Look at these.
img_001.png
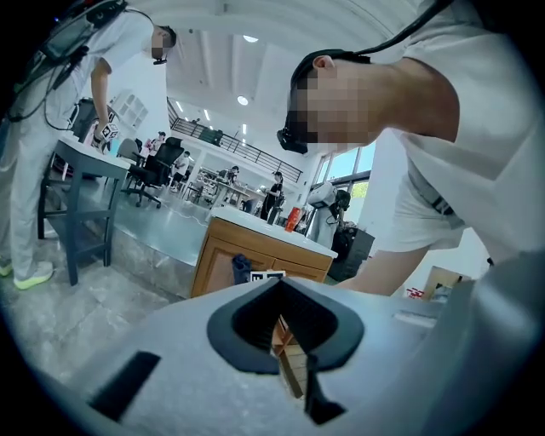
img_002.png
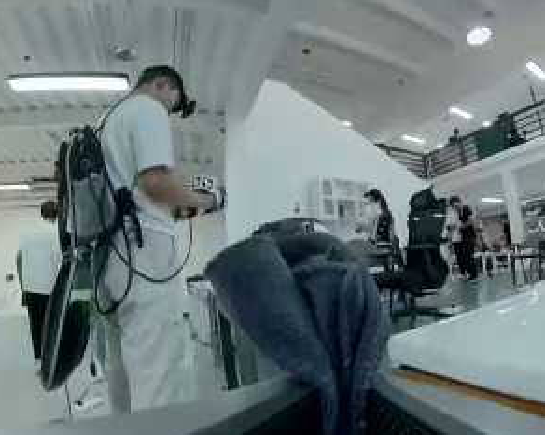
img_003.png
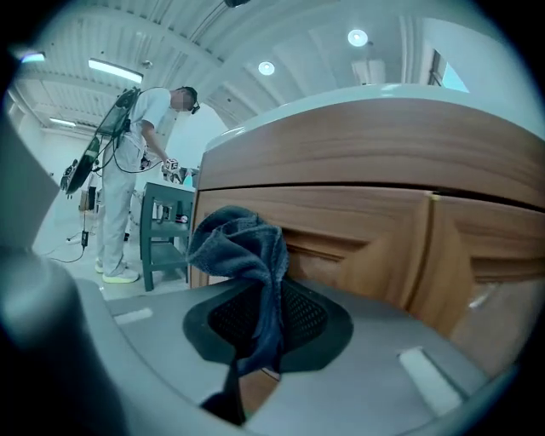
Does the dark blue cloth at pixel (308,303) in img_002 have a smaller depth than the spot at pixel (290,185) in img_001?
Yep
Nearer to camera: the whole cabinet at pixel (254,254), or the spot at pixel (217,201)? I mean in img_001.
whole cabinet at pixel (254,254)
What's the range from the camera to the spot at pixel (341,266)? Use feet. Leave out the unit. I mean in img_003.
0.3
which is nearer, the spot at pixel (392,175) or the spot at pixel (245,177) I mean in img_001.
spot at pixel (392,175)
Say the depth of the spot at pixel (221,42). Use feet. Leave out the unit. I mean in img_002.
8.2
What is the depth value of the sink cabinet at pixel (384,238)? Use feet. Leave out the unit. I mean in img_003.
0.2
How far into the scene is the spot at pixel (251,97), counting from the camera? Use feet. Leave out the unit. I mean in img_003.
16.1
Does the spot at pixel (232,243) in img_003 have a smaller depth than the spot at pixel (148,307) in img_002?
Yep
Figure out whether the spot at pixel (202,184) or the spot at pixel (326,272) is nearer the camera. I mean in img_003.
spot at pixel (326,272)
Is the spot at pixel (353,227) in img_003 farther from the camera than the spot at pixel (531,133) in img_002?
Nope
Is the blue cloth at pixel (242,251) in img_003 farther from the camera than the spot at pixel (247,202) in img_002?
Nope
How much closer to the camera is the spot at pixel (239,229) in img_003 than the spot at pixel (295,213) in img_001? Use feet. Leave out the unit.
2.5
